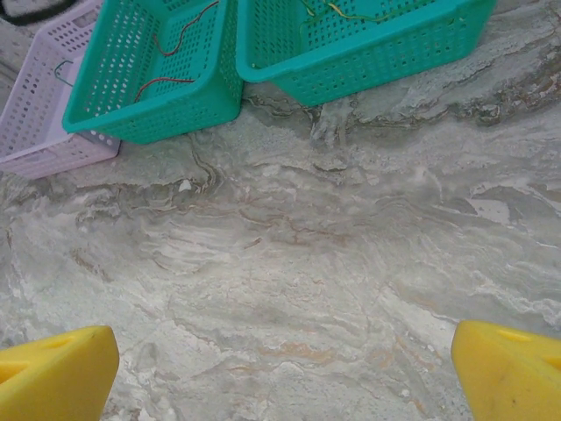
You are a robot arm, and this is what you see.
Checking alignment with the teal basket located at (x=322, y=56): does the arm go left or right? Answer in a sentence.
With respect to the fingers, the teal basket located at (x=322, y=56) is located on the right.
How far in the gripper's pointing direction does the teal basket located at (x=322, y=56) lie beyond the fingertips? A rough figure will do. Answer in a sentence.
The remaining forward travel before the fingers are even with the teal basket located at (x=322, y=56) is 267 mm.
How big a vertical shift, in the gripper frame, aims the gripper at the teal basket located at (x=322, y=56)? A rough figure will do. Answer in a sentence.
On the wrist cam picture, the teal basket located at (x=322, y=56) is away from where the fingers aim, vertically, by 67 mm up.
